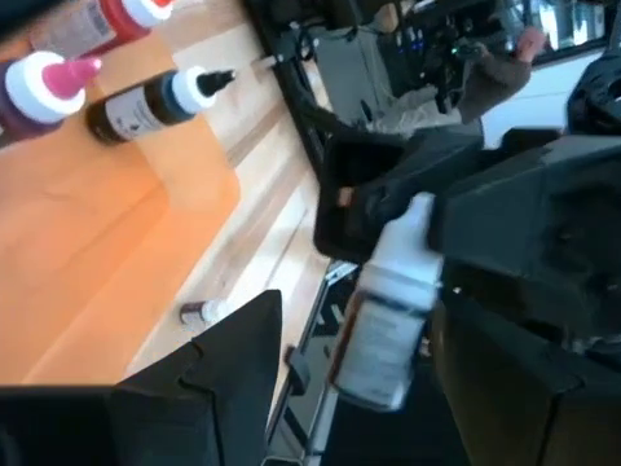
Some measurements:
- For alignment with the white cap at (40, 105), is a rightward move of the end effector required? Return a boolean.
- False
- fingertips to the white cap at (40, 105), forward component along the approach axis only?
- Approximately 9.2 centimetres
